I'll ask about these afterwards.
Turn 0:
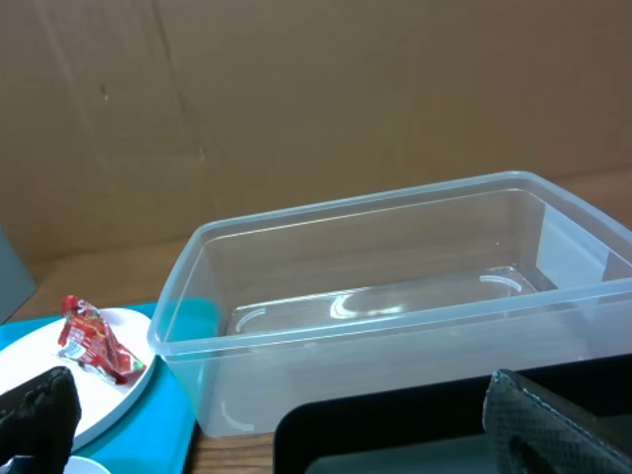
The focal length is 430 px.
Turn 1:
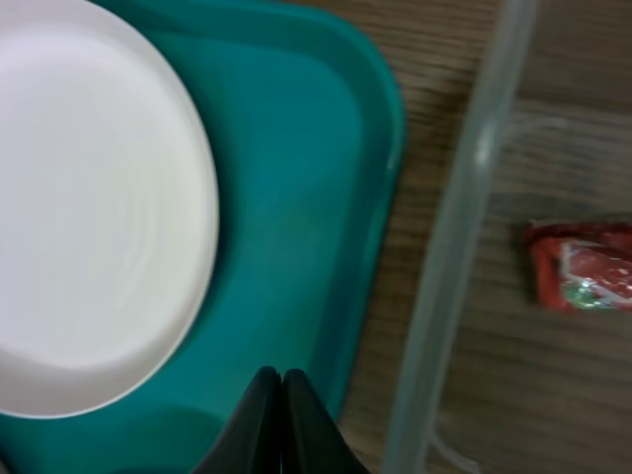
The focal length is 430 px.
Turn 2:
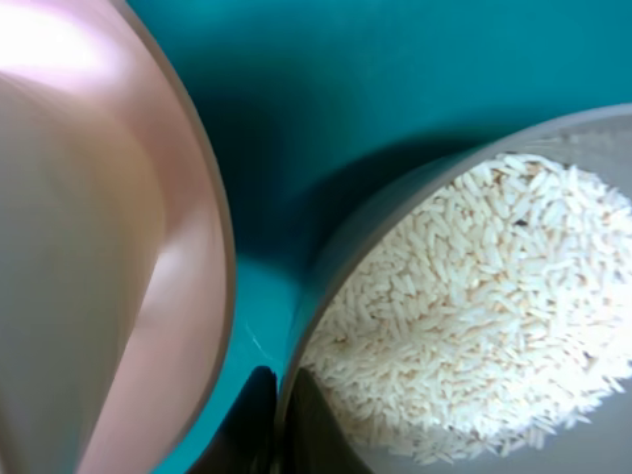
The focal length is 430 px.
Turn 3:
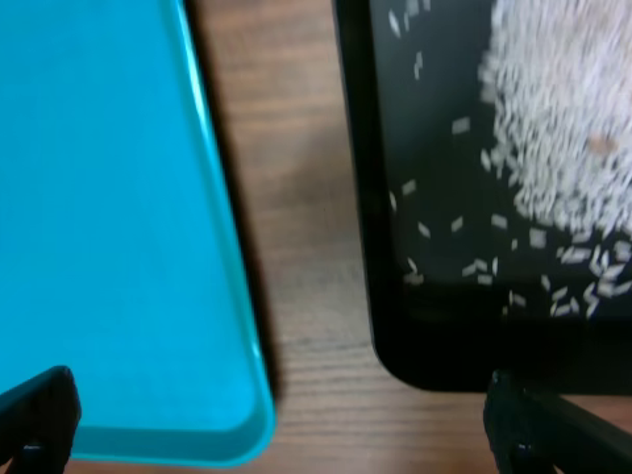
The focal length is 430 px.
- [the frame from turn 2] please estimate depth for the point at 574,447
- about 14 cm
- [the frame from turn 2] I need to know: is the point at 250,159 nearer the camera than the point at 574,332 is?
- yes
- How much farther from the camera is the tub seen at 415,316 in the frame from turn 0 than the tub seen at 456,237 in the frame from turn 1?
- 9 cm
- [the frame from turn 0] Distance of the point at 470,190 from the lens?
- about 42 cm
